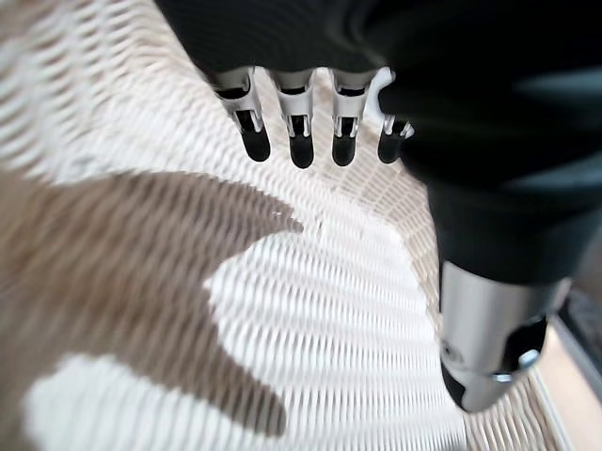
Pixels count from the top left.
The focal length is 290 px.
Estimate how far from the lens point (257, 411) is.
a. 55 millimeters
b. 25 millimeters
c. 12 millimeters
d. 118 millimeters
d. 118 millimeters
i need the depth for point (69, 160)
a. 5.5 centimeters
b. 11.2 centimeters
b. 11.2 centimeters
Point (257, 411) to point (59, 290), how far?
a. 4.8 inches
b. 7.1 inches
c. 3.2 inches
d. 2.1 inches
c. 3.2 inches
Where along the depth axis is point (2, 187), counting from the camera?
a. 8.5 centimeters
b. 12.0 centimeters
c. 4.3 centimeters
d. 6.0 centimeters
a. 8.5 centimeters
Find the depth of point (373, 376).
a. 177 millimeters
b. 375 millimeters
a. 177 millimeters
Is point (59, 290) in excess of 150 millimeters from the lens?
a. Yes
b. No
b. No
